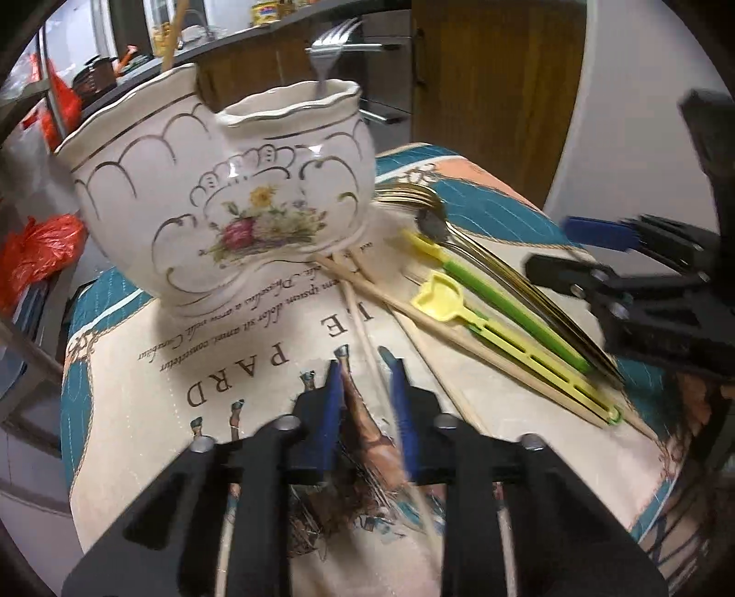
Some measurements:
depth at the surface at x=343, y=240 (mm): 171
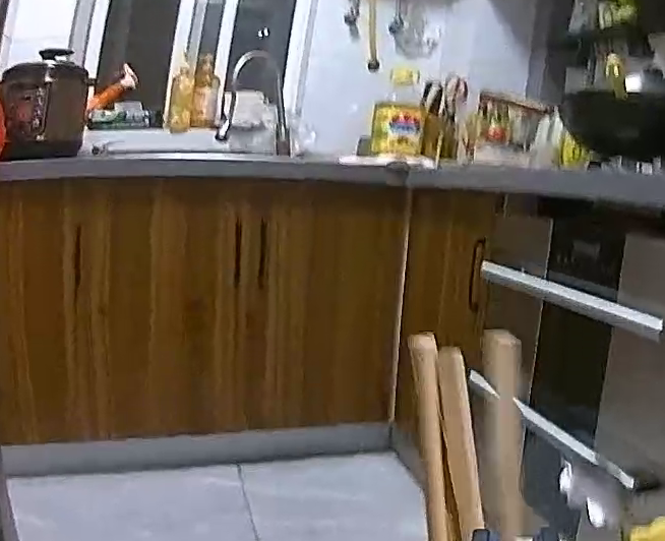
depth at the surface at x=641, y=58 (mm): 1504
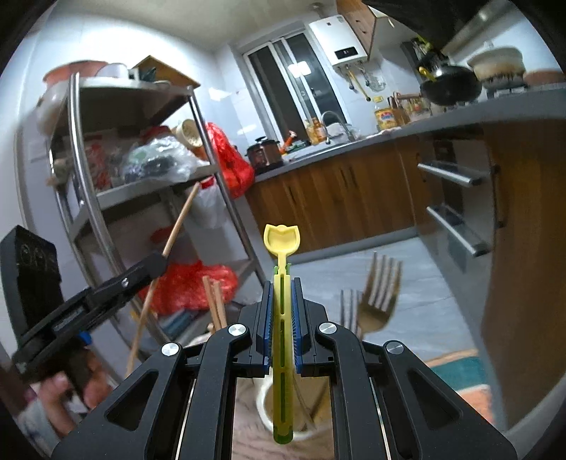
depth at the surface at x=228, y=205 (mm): 865
